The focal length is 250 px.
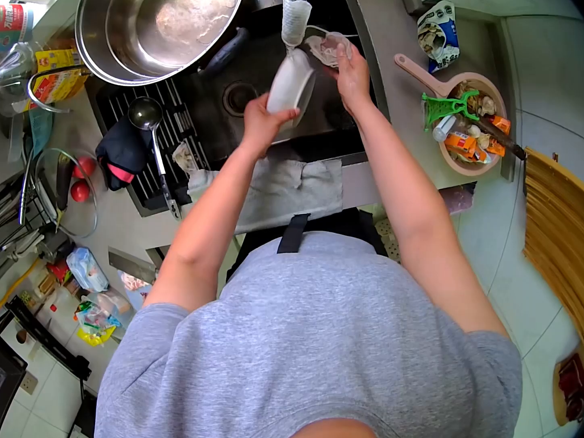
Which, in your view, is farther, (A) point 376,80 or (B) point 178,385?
(A) point 376,80

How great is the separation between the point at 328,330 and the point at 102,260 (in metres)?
0.847

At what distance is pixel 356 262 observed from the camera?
26.9 cm

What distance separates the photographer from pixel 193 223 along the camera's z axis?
0.355m

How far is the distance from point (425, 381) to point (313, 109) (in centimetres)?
79.7

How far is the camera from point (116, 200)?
57.3 centimetres

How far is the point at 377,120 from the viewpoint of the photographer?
1.137ft

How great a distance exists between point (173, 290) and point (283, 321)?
15.5 cm

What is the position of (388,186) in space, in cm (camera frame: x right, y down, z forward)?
(14.5, -4.8, 35.0)

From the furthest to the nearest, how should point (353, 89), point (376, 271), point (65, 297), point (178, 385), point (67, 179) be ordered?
1. point (65, 297)
2. point (67, 179)
3. point (353, 89)
4. point (376, 271)
5. point (178, 385)

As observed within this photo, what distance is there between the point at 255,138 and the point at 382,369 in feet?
1.211

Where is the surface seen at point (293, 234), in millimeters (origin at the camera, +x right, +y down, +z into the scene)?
(2, 25, 397)

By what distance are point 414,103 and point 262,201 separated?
42.0cm

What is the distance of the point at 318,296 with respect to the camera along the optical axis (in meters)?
0.232

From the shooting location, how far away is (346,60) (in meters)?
0.351

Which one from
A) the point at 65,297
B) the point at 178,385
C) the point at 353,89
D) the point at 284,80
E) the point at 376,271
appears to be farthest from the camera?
the point at 65,297

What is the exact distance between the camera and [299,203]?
1.857 ft

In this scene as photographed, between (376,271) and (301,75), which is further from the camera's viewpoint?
(301,75)

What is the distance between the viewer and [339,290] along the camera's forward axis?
24.0cm

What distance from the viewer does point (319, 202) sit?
56.5 cm

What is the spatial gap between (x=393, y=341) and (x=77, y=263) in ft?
3.038

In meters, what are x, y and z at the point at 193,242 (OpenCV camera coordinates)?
(-0.144, 0.034, 0.344)
